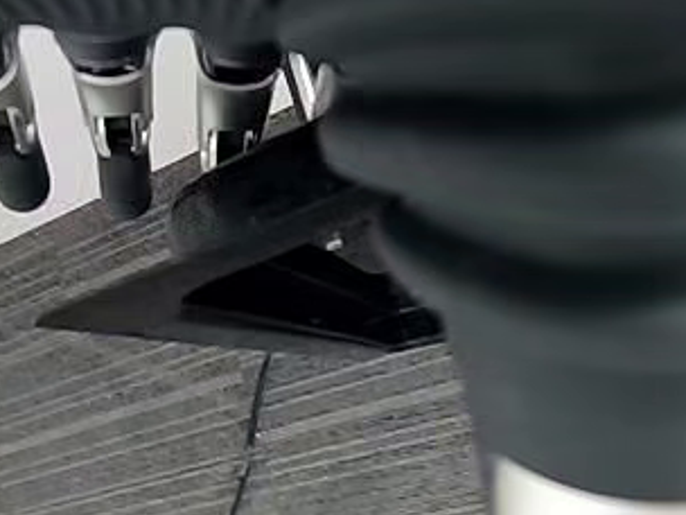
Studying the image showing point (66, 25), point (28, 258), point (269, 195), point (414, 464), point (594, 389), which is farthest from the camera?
point (28, 258)

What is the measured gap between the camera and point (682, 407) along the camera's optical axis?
7.1 centimetres

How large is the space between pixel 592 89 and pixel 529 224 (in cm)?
1.2

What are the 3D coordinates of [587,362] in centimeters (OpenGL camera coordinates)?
(2.2, -1.0, -6.9)

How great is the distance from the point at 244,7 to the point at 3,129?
9.3 centimetres

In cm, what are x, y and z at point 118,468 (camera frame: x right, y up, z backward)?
(-24.9, -23.6, -74.2)

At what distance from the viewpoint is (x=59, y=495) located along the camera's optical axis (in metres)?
0.76

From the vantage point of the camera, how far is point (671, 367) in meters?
0.07

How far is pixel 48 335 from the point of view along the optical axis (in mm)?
786

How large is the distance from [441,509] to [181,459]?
0.27m

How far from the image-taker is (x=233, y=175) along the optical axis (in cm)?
15.2

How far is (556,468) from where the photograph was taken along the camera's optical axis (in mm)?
80

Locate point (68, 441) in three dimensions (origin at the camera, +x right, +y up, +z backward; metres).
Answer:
(-0.316, -0.213, -0.764)

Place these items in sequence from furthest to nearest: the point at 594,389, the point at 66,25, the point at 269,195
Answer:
the point at 269,195, the point at 66,25, the point at 594,389

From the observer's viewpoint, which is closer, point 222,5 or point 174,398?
point 222,5

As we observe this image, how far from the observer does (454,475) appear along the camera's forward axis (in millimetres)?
644

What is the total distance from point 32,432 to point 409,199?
2.701 ft

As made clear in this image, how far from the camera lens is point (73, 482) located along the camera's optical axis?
75.6 cm

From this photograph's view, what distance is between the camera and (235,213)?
15.1 cm

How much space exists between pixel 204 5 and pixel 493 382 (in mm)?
55

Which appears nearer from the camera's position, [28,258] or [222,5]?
[222,5]

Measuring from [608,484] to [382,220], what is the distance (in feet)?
0.12
